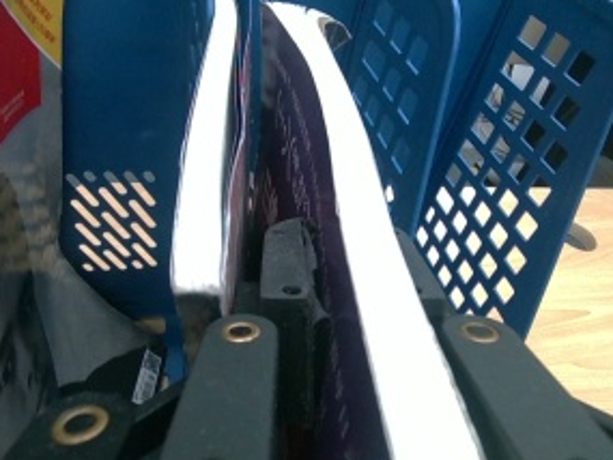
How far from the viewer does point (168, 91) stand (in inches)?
9.20

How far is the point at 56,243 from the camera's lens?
25.6cm

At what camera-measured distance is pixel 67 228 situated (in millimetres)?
277

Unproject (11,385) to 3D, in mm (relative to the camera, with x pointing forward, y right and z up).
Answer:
(181, -119, -63)

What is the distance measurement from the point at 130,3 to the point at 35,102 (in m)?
0.06

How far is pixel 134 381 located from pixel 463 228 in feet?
0.75

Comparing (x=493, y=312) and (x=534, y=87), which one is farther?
(x=493, y=312)

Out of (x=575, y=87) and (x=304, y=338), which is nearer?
(x=304, y=338)

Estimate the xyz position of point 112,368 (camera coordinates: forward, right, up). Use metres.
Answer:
(0.285, -0.121, -0.087)

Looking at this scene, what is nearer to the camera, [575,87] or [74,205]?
[575,87]

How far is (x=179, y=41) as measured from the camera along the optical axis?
0.715ft

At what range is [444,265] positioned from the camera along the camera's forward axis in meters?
0.31

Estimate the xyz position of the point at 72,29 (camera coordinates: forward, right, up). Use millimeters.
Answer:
(199, -103, 88)

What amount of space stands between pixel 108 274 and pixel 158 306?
5.0cm

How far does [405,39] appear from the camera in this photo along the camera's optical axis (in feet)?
0.63

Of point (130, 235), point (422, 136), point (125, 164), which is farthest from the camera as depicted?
point (130, 235)

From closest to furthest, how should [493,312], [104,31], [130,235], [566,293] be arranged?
[104,31] < [130,235] < [493,312] < [566,293]

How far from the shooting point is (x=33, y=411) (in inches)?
7.97

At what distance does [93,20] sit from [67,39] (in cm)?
1.5

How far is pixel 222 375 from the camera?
61mm

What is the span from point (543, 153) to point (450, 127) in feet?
0.24

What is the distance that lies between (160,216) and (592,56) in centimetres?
24.2

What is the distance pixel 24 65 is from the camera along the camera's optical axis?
0.589 ft
